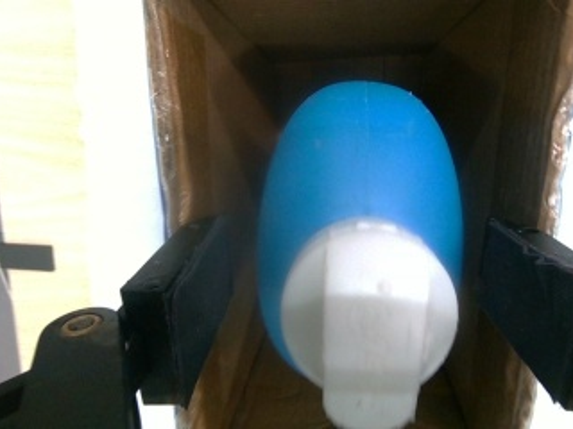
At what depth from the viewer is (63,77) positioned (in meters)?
0.287

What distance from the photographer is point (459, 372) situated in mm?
136

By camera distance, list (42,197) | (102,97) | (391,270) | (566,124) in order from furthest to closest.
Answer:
(42,197) → (102,97) → (566,124) → (391,270)

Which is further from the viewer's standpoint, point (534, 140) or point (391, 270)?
point (534, 140)

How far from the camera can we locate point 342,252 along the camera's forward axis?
6.7cm

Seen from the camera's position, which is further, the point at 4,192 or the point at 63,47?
the point at 4,192

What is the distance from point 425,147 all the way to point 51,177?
298 millimetres

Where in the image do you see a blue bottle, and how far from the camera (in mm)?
(362, 188), 85 mm

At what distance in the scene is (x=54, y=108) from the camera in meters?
0.293

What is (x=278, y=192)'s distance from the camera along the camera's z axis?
0.091 metres

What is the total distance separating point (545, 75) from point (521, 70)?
1.2cm

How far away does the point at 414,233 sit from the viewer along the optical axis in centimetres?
7.6

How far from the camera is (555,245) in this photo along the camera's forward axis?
7.2 cm

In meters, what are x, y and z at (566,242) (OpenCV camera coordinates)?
(0.188, 0.019, 0.245)

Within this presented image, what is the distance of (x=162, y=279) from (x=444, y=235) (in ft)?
0.188

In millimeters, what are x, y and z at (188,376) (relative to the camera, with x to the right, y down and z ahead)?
(-18, 30, 73)

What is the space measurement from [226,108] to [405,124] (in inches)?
2.74

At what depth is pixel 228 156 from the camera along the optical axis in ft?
0.461

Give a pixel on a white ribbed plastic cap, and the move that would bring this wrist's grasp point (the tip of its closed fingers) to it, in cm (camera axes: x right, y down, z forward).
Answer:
(369,310), offset (-0.5, 0.8, -5.0)
